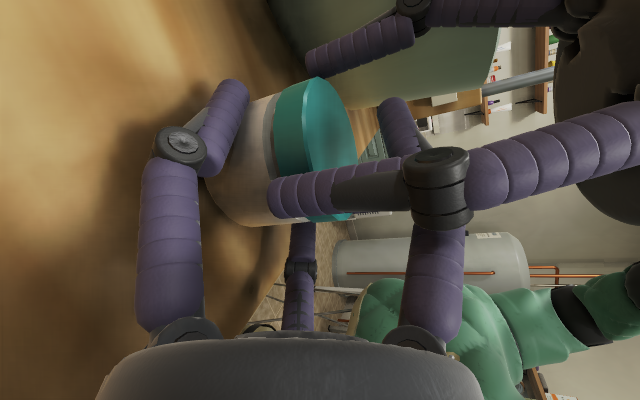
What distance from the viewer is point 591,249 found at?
2.097 m

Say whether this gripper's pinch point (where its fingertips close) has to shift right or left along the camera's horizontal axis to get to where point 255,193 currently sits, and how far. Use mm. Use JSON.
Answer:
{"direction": "left", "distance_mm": 22}

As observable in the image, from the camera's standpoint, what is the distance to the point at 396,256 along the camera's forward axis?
2106 mm

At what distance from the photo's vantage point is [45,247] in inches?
2.67

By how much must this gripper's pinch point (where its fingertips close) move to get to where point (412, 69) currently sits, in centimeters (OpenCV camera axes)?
(7.7, -7.7, 7.6)

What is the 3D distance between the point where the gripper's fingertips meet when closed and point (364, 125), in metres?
0.305

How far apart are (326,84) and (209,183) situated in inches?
2.62

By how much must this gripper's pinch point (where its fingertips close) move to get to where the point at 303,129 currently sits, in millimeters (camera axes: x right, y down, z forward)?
(-1, 0, -37)

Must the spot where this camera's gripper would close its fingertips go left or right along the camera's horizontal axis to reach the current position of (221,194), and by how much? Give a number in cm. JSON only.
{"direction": "left", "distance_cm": 3.8}

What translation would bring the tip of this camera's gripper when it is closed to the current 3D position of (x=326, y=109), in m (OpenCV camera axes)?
(0.007, -0.014, -0.017)

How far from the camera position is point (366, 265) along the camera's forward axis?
2.181 m

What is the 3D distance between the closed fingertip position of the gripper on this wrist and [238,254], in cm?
6.3

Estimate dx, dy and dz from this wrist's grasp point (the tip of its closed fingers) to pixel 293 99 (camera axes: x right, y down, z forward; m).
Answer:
(-0.005, -0.012, -0.032)

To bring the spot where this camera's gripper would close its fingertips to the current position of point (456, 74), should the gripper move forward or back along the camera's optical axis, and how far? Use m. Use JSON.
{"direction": "forward", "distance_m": 0.082}

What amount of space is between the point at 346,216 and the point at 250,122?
5.7cm

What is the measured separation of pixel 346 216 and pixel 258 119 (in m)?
0.055

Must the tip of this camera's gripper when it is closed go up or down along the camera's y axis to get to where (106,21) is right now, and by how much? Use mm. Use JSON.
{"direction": "up", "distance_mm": 35}

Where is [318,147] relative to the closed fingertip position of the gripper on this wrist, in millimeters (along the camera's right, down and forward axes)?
(4, 5, -29)

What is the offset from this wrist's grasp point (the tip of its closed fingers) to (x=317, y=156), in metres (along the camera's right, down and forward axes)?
(0.004, 0.008, -0.031)

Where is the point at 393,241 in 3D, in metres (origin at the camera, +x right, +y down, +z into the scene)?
(0.631, 0.356, 2.240)
